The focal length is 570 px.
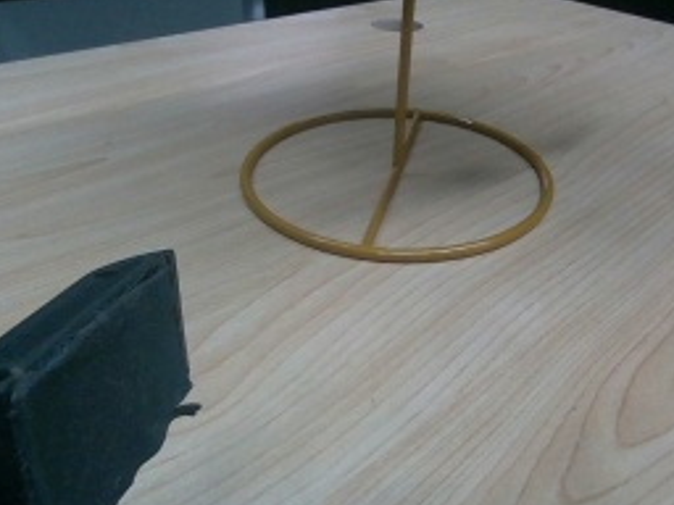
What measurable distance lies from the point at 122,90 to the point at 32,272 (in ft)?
0.671

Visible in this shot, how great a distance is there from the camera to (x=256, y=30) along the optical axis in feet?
1.738

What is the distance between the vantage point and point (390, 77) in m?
0.427

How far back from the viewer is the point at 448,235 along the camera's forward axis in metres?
0.253

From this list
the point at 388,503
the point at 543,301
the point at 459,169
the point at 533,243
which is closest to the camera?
the point at 388,503

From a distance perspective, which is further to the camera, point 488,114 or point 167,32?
point 167,32

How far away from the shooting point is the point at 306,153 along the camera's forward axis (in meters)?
0.324

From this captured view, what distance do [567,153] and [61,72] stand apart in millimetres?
357

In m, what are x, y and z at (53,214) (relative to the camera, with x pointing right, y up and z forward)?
(-0.128, 0.017, 0.277)

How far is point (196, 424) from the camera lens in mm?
176

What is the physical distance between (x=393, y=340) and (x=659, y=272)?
4.79 inches

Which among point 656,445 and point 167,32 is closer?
point 656,445

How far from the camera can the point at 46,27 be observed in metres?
1.572

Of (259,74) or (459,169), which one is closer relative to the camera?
(459,169)

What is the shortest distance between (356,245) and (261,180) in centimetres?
8.1

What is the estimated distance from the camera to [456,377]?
0.186m

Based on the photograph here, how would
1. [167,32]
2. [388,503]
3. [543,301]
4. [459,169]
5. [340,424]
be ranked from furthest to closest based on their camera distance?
[167,32] > [459,169] > [543,301] > [340,424] > [388,503]

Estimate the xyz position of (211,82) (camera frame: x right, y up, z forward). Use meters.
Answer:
(-0.088, 0.121, 0.420)

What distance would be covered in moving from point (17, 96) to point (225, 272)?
0.254 m

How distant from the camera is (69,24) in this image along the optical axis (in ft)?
5.263

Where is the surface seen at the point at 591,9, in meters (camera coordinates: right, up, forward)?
(0.287, 0.276, 0.619)

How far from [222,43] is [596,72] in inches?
12.19

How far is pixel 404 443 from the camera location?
0.167m
